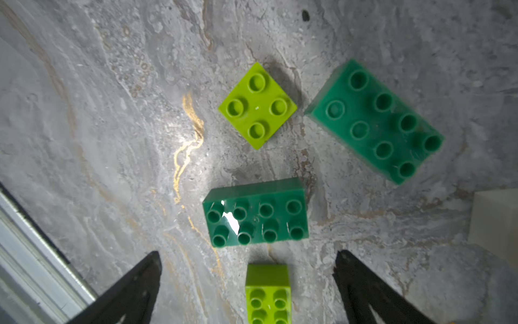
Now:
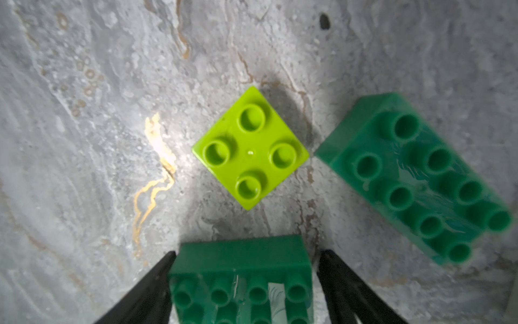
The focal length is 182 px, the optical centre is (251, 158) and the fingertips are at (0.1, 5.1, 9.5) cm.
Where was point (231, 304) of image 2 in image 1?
[247, 222]
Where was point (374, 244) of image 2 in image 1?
[356, 182]
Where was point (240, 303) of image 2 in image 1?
[254, 222]
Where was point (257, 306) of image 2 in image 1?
[266, 219]
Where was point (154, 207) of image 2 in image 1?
[189, 161]
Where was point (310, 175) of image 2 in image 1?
[303, 130]
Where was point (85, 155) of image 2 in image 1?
[140, 125]
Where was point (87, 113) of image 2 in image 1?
[141, 94]
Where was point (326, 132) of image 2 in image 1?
[311, 96]
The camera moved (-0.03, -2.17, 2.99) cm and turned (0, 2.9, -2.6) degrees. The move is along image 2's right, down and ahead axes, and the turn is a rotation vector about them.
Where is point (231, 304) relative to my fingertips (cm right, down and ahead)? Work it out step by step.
In image 1: (247, 222)
Lens distortion: small
Without the rotation = (247, 222) rotated by (0, -2.9, 2.6) degrees = (235, 222)
Parallax in y = 222 - 304 = -82 px
Pixels from centre = 222 - 158 = 64 px
Depth = (focal length * move down - pixels from centre * move ahead) / parallax = (182 * (-2.17) - 64 * 2.99) / (-82) = (-394.94 - 191.36) / (-82) = -586.3 / (-82) = 7.1 cm
Right of the camera ≈ -0.8 cm
Down from the camera ≈ 5.4 cm
From the fingertips = (right, down, depth) - fingertips = (-0.8, 5.4, 7.1) - (0.1, 5.1, 9.5) = (-0.9, 0.3, -2.4) cm
Is that point where the fingertips would close? yes
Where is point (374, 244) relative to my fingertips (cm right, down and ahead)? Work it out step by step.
In image 1: (356, 182)
Lens distortion: small
Without the rotation = (356, 182) rotated by (0, -2.9, 2.6) degrees = (343, 186)
Parallax in y = 186 - 244 = -58 px
Pixels from centre = 186 - 158 = 28 px
Depth = (focal length * move down - pixels from centre * move ahead) / parallax = (182 * (-2.17) - 28 * 2.99) / (-58) = (-394.94 - 83.72) / (-58) = -478.66 / (-58) = 8.3 cm
Right of the camera ≈ 5.7 cm
Down from the camera ≈ 3.7 cm
From the fingertips = (right, down, depth) - fingertips = (5.7, 3.7, 8.3) - (0.1, 5.1, 9.5) = (5.6, -1.4, -1.2) cm
Is that point where the fingertips would close? no
